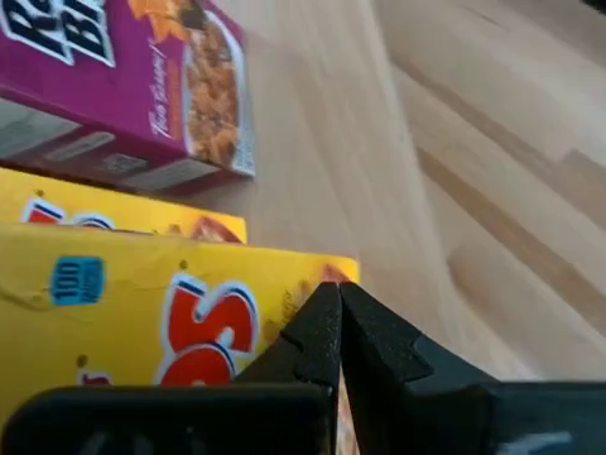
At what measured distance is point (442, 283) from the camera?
0.14 meters

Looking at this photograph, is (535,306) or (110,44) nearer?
(110,44)

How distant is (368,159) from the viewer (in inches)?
6.06

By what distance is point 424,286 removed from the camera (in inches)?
5.53

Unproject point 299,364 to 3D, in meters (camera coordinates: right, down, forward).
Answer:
(0.000, 0.021, 0.063)

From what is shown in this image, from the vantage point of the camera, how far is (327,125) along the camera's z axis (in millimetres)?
163

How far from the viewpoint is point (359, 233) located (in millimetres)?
153

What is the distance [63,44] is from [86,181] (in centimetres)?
5.7

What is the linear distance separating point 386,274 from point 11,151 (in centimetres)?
12.3

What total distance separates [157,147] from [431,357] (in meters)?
0.10

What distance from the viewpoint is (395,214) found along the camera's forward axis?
0.483ft

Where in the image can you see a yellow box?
(144, 315)

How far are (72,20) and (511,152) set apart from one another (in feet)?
0.83

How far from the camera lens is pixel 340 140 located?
0.524 feet

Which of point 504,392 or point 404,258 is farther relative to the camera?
point 404,258

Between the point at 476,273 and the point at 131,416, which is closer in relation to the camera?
the point at 131,416

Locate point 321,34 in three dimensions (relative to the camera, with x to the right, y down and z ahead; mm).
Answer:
(8, -79, 168)

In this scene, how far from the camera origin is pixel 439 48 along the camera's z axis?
29.3cm
